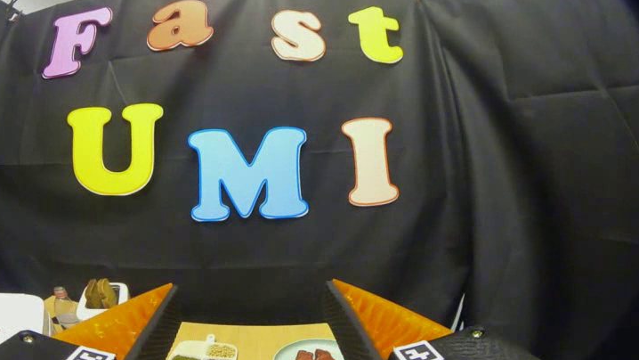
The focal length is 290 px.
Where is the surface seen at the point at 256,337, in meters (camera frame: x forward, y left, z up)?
(0.647, 0.137, -0.477)

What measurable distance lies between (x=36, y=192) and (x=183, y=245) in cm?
56.8

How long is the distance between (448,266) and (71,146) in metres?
1.306

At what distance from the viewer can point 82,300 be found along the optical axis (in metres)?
0.443

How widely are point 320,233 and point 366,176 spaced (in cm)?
23.8

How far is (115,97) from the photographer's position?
2.287ft

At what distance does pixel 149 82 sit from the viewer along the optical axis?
0.732 meters

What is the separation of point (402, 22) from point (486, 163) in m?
0.727

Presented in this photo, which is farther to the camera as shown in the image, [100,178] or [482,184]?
[482,184]

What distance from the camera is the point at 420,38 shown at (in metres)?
1.016

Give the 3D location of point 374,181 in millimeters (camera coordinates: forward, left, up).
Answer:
(885, -172, -6)

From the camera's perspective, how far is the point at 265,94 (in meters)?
0.827

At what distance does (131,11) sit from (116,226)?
2.980 feet

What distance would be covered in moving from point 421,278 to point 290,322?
44.8 centimetres

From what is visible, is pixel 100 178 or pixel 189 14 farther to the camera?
pixel 189 14

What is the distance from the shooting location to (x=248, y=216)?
79.8 cm

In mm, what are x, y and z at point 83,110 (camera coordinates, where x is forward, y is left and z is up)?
(659, 739, 252)

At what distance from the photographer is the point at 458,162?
0.911m

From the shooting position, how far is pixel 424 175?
3.027 feet

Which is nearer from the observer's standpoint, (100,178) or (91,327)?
(91,327)

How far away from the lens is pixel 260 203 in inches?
31.94
